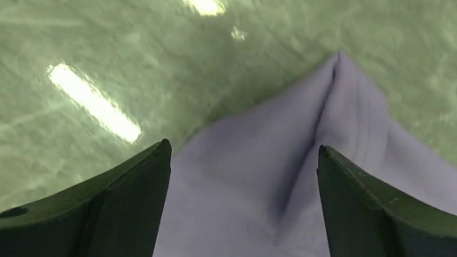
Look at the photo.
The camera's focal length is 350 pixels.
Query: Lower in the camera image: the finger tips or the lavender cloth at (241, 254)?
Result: The lavender cloth at (241, 254)
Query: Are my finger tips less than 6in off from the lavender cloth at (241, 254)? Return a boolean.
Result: True
